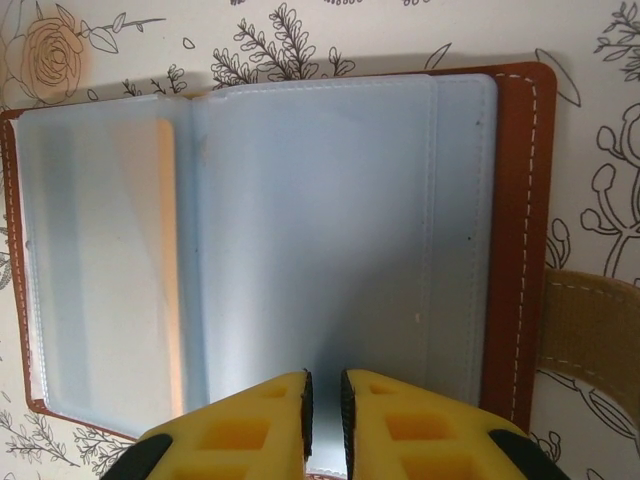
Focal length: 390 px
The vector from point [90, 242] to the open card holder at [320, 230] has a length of 7.0 centimetres.
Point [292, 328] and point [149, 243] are 4.5 centimetres apart.
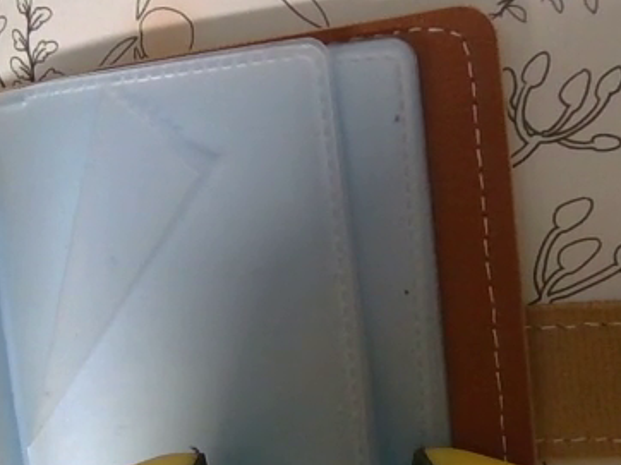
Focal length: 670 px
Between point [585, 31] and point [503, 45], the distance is 1.0 centimetres.
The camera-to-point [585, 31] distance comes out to 8.6 centimetres.
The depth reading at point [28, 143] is 10.4 centimetres.
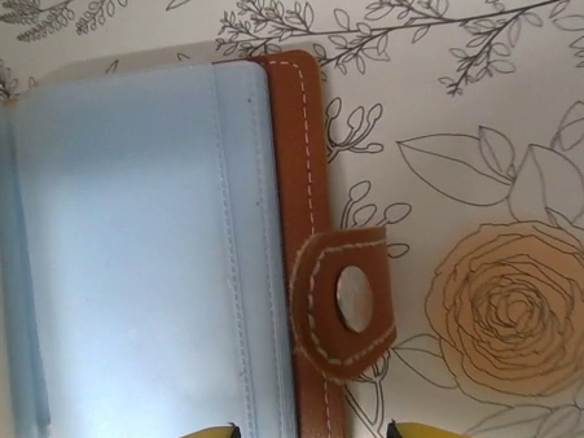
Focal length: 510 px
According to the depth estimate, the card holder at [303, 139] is 11.5 centimetres from the camera.
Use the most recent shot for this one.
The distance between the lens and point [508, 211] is 10.7 centimetres.
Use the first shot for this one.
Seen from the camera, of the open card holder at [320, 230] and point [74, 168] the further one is point [74, 168].
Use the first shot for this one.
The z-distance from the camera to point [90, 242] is 11.1 centimetres.
